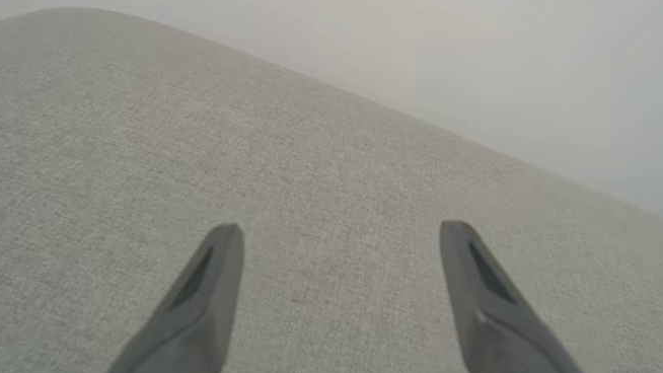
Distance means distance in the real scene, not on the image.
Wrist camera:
(1) Determine the distance from the spot at (114, 180) to the spot at (494, 211).
Solution: 24.8 centimeters
(2) Distance of the spot at (494, 211) from camera < 60 centimeters?
Solution: yes
(3) please estimate depth for the spot at (439, 2)
Solution: 61.6 centimeters
(4) distance the spot at (79, 340) and the spot at (389, 329)
Solution: 13.7 centimeters
(5) how far the spot at (439, 2) from the spot at (30, 274)
Solution: 55.0 centimeters
(6) What depth does the camera see the spot at (79, 340) at?
Solution: 20.3 centimeters
(7) What's the range from the camera to the spot at (114, 180)?
Solution: 27.4 centimeters
(8) Estimate the camera's range to the spot at (30, 274).
Solution: 21.7 centimeters
